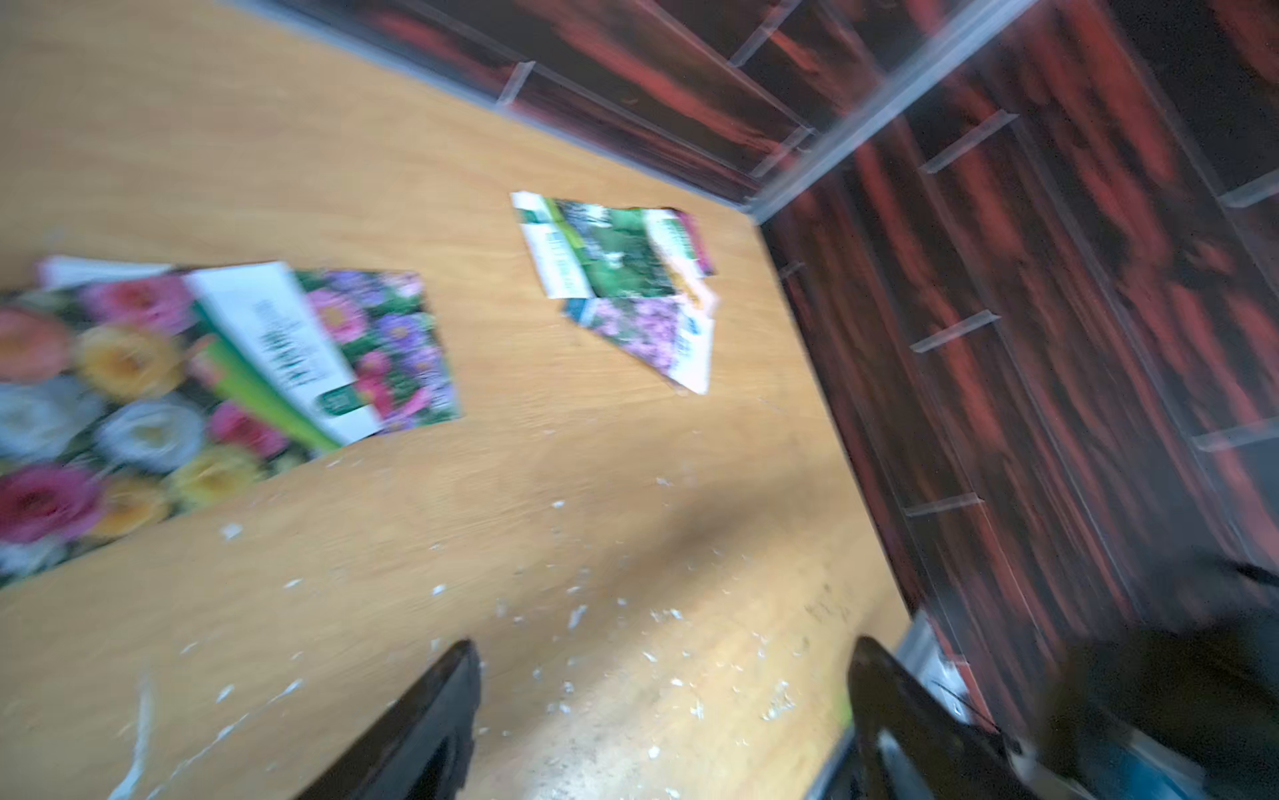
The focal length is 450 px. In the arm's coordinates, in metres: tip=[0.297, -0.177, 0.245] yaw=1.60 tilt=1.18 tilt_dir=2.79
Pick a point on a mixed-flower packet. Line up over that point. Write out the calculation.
Mixed-flower packet: at (207, 389)
Spot straight below the gripper: (369, 688)
Error right in the image ≈ -0.119 m
Error up in the image ≈ 0.131 m
Image right, in the arm's axes = (cos(yaw), sin(yaw)) = (cos(1.60), sin(1.60)) = (-0.029, 1.000)
Image up, in the arm's axes = (-sin(yaw), cos(yaw)) = (-1.000, -0.029)
Move = error right · image right + error up · image up = -0.119 · (-0.029, 1.000) + 0.131 · (-1.000, -0.029) = (-0.128, -0.123) m
Goal = tip + move = (0.297, -0.177) + (-0.128, -0.123) = (0.169, -0.300) m
Distance to move = √((-0.128)² + (-0.123)²) = 0.178 m
Lined up before moving (within 0.02 m)? 0.178 ≥ 0.02, so no
